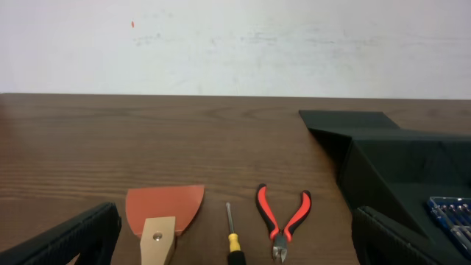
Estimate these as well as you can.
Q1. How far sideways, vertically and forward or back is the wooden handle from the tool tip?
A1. left 8.6 cm, down 14.4 cm, forward 10.9 cm

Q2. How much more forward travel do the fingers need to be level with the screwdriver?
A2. 10.4 cm

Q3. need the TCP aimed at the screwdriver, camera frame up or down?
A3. down

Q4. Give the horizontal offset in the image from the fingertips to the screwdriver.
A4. left 0.3 cm

